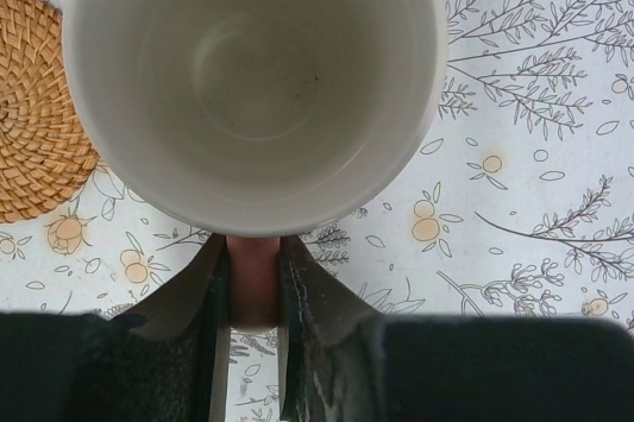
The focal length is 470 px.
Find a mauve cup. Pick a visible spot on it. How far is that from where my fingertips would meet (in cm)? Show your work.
Where the fingertips would meet: pixel (255, 234), depth ≈ 14.9 cm
Mauve cup: pixel (255, 29), depth ≈ 13.6 cm
Ahead = object depth − fingertip depth = 13.6 − 14.9 = -1.3 cm
Right of the fingertips ≈ 0.0 cm
Down from the fingertips ≈ -6.2 cm
Distance = √(ahead² + right² + down²) = √((-1.3)² + 0.0² + (-6.2)²) = 6.3 cm
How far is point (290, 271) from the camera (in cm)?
10.2
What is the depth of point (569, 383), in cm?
3.1
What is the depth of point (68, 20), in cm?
9.6
